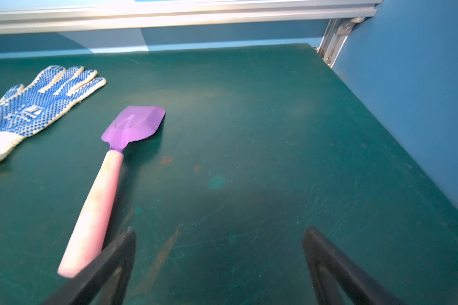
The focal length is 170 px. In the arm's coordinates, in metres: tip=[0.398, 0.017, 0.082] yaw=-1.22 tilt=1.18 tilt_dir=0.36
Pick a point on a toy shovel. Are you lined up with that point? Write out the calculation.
Toy shovel: at (93, 211)
Spot straight below the gripper: (213, 262)
Gap right in the image ≈ -0.103 m
Gap up in the image ≈ 0.032 m
Image right, in the arm's axes = (cos(yaw), sin(yaw)) = (cos(-1.22), sin(-1.22)) = (0.344, -0.939)
Image up, in the arm's axes = (-sin(yaw), cos(yaw)) = (0.939, 0.344)
Move = gap right × image right + gap up × image up = -0.103 × (0.344, -0.939) + 0.032 × (0.939, 0.344) = (-0.005, 0.108) m
New position = tip + move = (0.398, 0.017) + (-0.005, 0.108) = (0.393, 0.125) m
Distance to move = √((-0.005)² + 0.108²) = 0.108 m
Lined up (within 0.02 m)? 0.108 ≥ 0.02, so no
